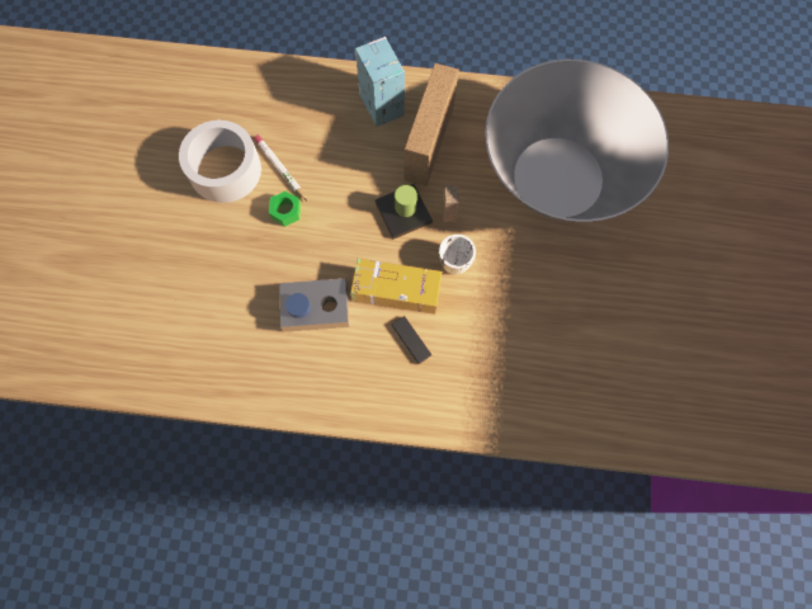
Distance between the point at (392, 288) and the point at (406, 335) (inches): 2.5
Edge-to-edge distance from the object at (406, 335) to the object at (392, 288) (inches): 0.4
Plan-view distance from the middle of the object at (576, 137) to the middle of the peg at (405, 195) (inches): 8.5
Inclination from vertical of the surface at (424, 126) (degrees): 90
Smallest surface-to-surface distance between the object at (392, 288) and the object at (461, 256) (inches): 0.4
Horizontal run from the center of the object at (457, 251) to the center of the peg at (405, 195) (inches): 3.9
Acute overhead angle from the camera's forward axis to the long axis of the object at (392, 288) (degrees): 82
